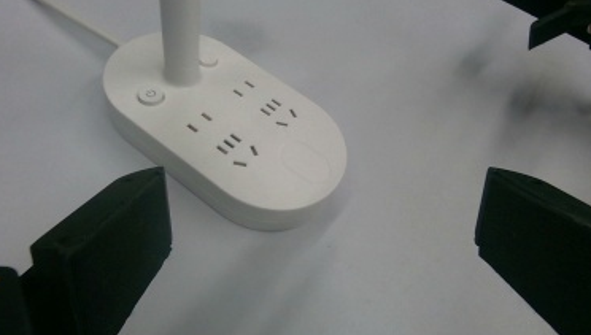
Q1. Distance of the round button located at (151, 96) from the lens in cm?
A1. 21.5

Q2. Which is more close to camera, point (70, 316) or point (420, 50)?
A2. point (70, 316)

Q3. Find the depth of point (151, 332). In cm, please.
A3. 17.5

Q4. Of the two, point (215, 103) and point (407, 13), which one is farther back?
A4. point (407, 13)

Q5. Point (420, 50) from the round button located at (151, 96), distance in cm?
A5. 29.0

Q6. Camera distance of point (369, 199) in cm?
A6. 25.1

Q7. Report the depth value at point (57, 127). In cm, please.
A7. 22.4

